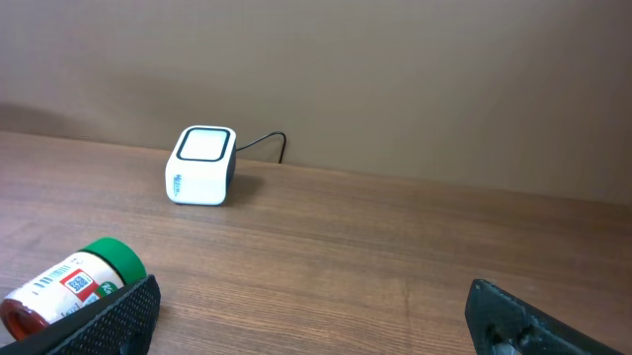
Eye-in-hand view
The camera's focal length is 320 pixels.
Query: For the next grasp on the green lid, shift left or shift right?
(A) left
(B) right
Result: A
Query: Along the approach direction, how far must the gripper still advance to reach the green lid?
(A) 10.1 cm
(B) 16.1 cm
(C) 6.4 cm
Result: B
